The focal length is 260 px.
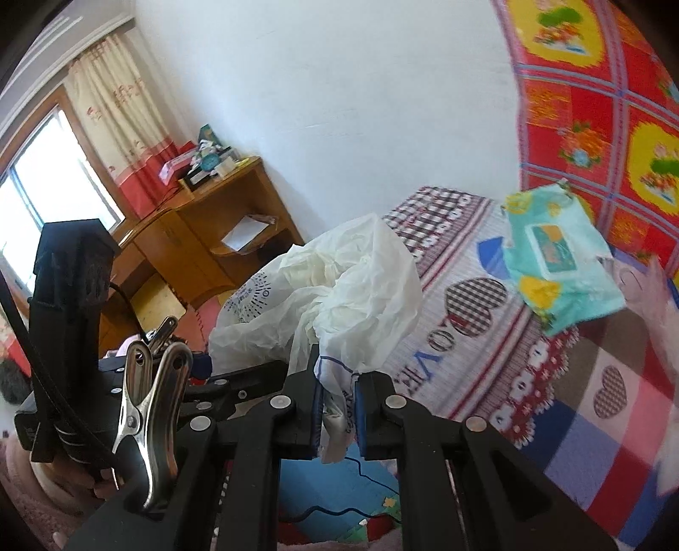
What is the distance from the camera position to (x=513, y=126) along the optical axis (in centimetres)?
25.3

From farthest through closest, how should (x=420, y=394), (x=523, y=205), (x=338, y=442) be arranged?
(x=523, y=205) > (x=420, y=394) > (x=338, y=442)

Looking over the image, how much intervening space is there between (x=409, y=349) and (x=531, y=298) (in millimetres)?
147

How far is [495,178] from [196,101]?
5.202 ft

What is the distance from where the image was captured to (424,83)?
30.6 centimetres

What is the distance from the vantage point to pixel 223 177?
1.037 metres

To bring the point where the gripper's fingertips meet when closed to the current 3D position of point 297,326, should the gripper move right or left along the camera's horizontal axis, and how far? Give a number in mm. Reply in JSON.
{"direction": "left", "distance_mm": 26}

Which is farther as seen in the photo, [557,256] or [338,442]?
[557,256]

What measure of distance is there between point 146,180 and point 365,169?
1.798 m

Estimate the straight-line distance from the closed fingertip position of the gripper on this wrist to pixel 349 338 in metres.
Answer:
0.025

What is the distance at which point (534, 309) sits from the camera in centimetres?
21.8

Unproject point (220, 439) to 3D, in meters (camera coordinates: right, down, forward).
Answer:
(-0.037, 0.048, 0.064)

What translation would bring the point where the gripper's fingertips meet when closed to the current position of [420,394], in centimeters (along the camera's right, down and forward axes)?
(7.5, 6.8, 9.6)

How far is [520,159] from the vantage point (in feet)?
0.921

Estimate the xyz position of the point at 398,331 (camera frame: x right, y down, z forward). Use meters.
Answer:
(0.026, 0.021, 0.113)

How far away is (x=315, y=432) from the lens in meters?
0.070

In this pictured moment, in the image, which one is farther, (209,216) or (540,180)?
(209,216)

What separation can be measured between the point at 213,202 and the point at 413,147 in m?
1.234

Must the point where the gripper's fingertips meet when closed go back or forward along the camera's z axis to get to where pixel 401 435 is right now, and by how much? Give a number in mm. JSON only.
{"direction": "back", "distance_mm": 61}

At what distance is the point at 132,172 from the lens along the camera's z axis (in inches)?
52.04

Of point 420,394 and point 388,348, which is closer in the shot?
point 388,348

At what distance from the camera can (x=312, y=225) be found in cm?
111.2

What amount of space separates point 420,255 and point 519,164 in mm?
214

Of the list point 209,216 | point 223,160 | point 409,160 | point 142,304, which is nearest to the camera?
point 409,160

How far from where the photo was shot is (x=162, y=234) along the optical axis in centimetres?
141.3

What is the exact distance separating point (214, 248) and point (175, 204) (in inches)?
14.16

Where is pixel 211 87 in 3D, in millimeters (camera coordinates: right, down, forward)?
(-584, -891, 819)
